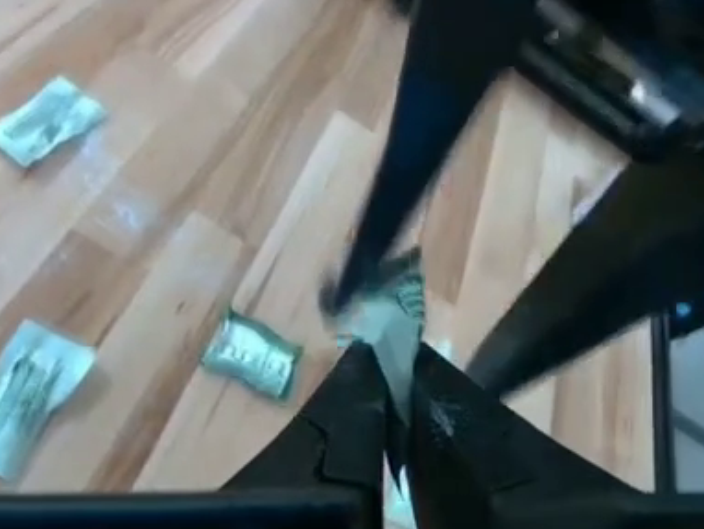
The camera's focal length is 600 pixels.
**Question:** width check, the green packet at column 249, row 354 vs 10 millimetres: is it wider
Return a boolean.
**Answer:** true

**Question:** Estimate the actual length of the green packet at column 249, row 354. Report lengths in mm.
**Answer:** 44 millimetres

